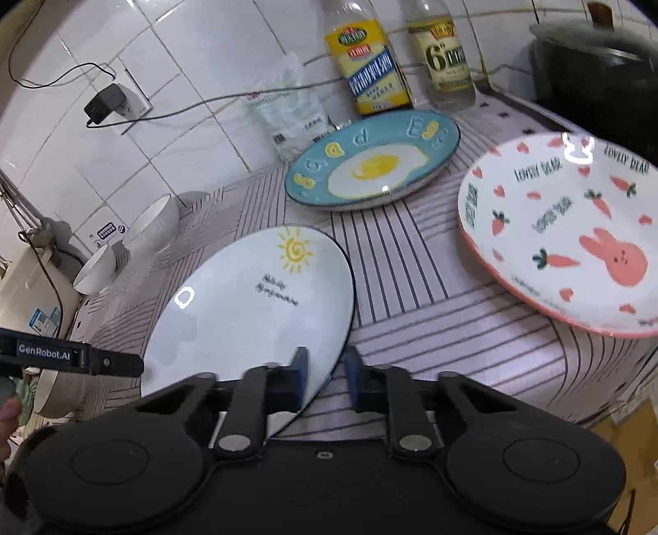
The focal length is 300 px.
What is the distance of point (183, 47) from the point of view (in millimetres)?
325

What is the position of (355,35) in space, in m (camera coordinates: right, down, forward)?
(0.039, -0.310, 0.287)

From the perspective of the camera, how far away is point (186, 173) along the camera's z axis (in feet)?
1.60

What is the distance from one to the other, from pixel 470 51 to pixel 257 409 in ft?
1.82

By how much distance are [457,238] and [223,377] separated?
0.21 meters

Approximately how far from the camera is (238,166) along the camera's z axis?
49.1 cm

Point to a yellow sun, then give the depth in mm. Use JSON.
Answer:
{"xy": [295, 251], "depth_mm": 258}

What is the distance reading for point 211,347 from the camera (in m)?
0.25

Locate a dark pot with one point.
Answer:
(596, 61)

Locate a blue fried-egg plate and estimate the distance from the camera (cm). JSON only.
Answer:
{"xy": [370, 164], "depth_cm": 32.5}

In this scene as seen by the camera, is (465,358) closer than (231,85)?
Yes

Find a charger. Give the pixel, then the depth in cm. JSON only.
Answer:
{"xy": [104, 101], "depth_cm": 30.4}

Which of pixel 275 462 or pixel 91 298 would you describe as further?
pixel 91 298

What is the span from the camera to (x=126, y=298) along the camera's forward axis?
16.64 inches

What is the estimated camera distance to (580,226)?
0.530 feet

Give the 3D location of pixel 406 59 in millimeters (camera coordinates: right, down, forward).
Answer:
(126, -349, 368)

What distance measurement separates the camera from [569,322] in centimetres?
11.5

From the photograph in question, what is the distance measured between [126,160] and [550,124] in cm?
66.4

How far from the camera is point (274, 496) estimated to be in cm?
4.4

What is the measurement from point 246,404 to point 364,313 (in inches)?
5.77

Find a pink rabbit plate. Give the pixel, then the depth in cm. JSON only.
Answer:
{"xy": [567, 231], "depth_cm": 16.5}

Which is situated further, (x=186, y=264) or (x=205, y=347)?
(x=186, y=264)
